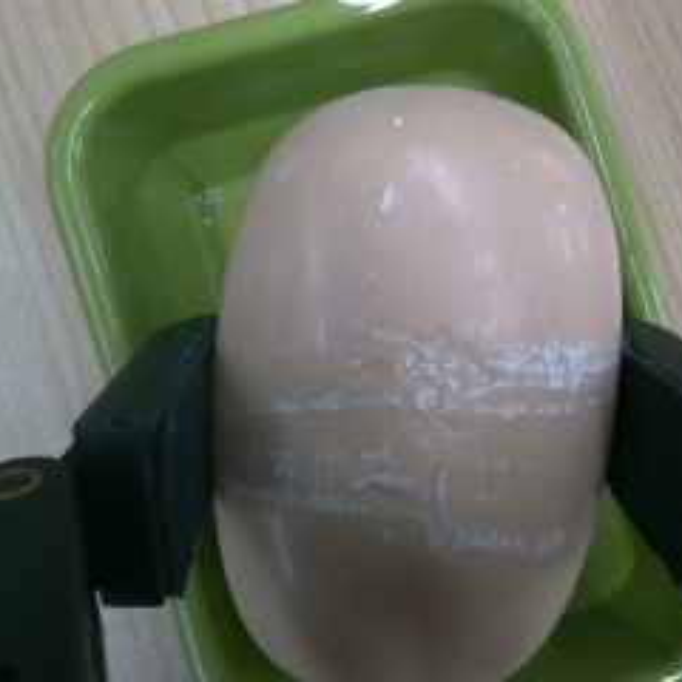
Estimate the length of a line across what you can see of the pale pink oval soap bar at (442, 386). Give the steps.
Physical size ≈ 5.5 cm
Edges: (218, 372), (612, 397)
Size in pixels = √((612 − 218)² + (397 − 372)²) = 395 px
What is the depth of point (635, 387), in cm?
8.4
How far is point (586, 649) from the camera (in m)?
0.11
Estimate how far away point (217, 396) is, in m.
0.09
